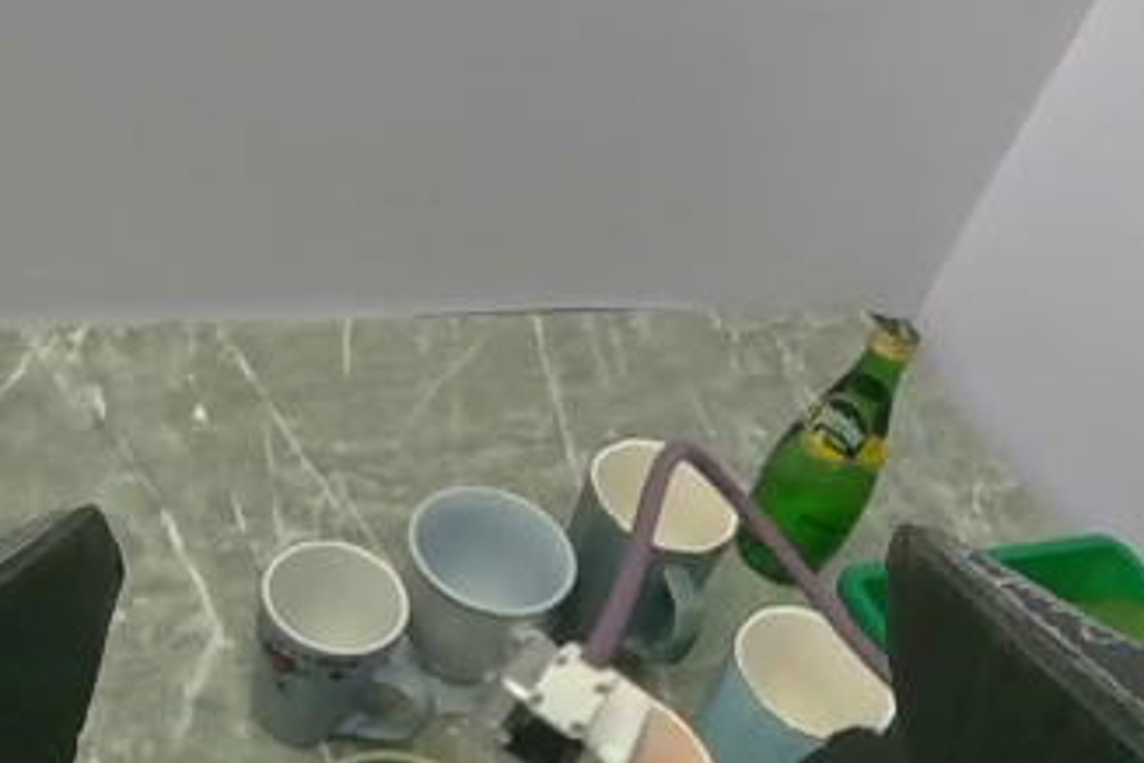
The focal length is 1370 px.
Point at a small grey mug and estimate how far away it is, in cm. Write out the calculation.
Location: (330, 673)
Edge pixels: (330, 543), (344, 732)
Size in pixels = sqrt((344 - 330)^2 + (732 - 543)^2) = 190 px
Real size ≈ 9.1 cm
Distance from the camera = focal length * real size / size in pixels = 1370 * 9.1 / 190 = 65.6 cm
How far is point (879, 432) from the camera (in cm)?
81.2
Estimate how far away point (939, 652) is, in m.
0.128
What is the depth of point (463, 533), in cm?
70.7
